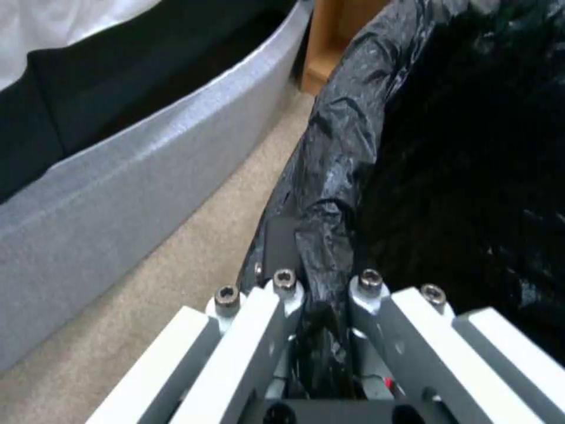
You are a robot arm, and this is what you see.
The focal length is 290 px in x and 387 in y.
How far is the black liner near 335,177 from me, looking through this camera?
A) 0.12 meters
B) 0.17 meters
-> A
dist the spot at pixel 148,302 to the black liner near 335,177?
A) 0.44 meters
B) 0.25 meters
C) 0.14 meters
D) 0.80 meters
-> A
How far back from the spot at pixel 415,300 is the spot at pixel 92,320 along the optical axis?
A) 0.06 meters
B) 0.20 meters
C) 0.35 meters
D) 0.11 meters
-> C
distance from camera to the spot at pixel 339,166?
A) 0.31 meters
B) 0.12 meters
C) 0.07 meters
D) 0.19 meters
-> B
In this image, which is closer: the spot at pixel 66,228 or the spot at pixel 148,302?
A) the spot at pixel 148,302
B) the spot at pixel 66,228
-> B
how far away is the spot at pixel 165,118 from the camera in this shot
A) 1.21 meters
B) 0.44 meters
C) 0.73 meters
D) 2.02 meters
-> B
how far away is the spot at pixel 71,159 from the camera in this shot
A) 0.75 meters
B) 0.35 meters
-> B
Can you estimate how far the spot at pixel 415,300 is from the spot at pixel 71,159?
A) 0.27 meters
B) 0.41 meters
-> B
